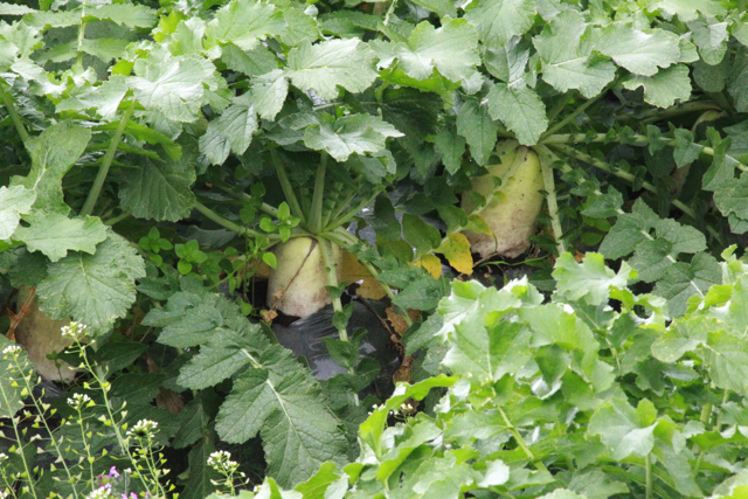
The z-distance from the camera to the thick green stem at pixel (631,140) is 1401 millimetres.
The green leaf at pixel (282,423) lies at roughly 1107 millimetres from the camera.
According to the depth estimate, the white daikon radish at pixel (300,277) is 1378 millimetres from the camera.
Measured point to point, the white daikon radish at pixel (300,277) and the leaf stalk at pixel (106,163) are 344 millimetres apart.
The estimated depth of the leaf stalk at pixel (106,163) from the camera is 1121 millimetres.
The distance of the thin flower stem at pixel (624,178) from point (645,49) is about 298 millimetres.
